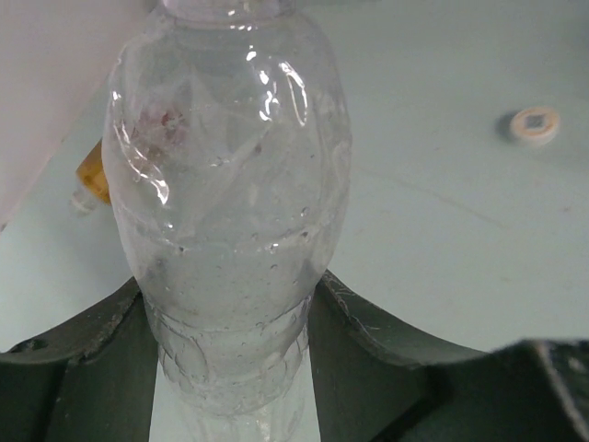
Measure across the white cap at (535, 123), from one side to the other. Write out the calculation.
Actual size ≈ 3.0 cm
Edges: (535, 107), (535, 145)
Size in pixels = 145 - 107 = 38 px
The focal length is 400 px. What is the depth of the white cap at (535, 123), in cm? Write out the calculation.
Depth = focal length · actual size / size in pixels = 400 · 3.0 / 38 = 31.6 cm
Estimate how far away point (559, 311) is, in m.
0.26
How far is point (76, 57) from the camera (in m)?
0.63
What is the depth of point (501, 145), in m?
0.32
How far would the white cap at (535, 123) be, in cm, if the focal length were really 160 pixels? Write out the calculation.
Depth = focal length · actual size / size in pixels = 160 · 3.0 / 38 = 12.6 cm
